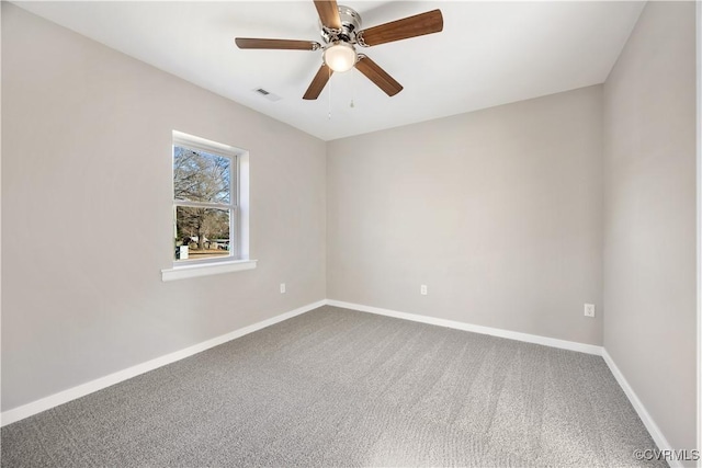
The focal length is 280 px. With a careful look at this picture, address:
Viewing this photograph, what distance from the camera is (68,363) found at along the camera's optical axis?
1884 millimetres

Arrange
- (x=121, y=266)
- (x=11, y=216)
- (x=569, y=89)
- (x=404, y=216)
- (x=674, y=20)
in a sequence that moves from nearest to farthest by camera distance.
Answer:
(x=674, y=20) < (x=11, y=216) < (x=121, y=266) < (x=569, y=89) < (x=404, y=216)

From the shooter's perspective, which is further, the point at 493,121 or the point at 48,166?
the point at 493,121

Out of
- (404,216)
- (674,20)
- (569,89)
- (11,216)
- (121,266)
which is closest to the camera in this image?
(674,20)

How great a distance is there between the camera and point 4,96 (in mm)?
1624

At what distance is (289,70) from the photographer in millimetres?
2344

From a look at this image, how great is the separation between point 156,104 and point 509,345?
389cm

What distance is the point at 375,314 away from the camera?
3.84 m

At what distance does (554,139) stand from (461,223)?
118 cm

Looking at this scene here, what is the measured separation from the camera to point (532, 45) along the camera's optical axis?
2014 millimetres

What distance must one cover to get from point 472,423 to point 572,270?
1.87m

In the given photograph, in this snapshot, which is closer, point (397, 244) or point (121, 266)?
point (121, 266)

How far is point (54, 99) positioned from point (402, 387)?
3.06m

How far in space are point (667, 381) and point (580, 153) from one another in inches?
78.9

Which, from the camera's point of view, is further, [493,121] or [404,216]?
[404,216]

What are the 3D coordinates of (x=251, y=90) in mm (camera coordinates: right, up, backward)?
(-954, 1381, -2684)

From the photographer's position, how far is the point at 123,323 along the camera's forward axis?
214 centimetres

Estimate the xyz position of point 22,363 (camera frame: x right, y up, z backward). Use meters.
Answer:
(-2.00, -0.79, -1.70)

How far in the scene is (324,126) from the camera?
3.66 metres

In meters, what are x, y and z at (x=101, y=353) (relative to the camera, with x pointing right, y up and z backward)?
(-1.81, -0.87, -2.03)

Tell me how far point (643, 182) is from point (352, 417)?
2.30 meters

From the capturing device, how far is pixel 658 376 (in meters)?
1.51

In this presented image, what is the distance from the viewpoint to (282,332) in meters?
3.12
